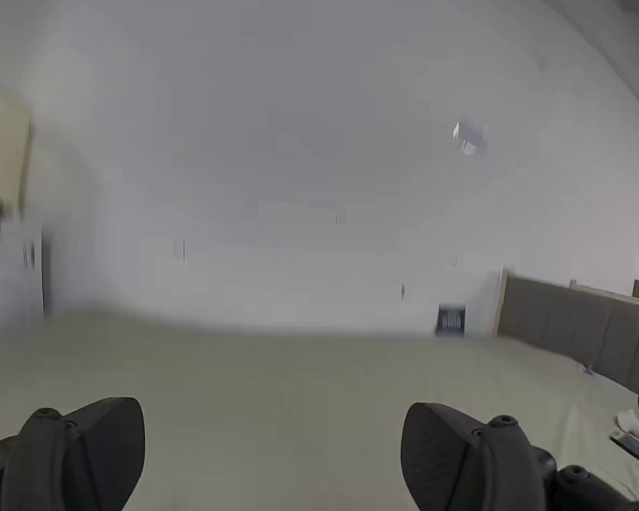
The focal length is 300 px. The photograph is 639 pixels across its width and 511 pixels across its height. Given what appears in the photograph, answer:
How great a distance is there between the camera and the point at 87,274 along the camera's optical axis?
1029mm

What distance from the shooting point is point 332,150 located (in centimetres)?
122.7

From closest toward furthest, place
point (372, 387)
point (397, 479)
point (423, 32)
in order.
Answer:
point (397, 479)
point (372, 387)
point (423, 32)

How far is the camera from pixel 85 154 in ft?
3.26

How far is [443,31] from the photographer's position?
1.31 m

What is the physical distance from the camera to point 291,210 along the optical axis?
120.5cm

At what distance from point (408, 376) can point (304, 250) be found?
0.63 metres

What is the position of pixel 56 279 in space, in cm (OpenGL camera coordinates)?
(-115.2, -9.3, -99.3)

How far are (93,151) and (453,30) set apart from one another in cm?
195.0

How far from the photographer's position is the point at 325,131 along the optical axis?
1214mm

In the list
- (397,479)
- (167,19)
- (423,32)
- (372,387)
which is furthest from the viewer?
(423,32)

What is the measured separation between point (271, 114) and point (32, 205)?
3.814 feet

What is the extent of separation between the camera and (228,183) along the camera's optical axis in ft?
3.75

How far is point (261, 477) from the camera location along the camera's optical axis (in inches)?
15.40

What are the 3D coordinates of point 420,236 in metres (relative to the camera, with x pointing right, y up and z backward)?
(0.460, 0.087, -1.343)

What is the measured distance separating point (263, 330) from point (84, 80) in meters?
1.42

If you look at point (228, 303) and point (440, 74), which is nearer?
point (228, 303)

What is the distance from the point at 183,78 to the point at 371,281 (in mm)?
1190

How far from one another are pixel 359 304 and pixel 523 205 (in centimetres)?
112.7

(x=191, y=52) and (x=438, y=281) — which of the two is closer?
(x=191, y=52)

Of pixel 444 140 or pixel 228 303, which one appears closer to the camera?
pixel 228 303

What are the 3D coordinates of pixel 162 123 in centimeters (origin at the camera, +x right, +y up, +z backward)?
(-62.7, 55.6, -106.2)

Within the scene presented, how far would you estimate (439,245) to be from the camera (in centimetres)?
137.0
